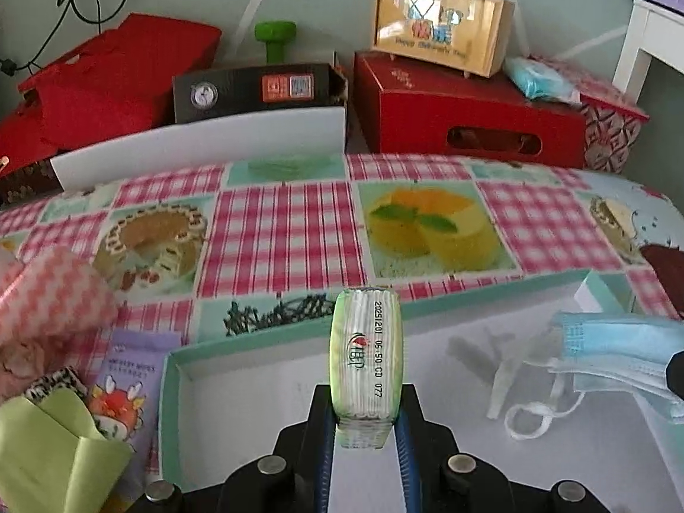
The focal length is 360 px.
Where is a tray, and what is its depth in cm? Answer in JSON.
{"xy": [171, 368], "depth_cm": 17.1}
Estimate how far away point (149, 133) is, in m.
0.33
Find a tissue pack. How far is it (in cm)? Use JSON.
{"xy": [368, 357], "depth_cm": 11.0}
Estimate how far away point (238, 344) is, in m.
0.18
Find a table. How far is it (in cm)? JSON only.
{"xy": [291, 215], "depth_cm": 28.6}
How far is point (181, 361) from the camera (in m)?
0.18
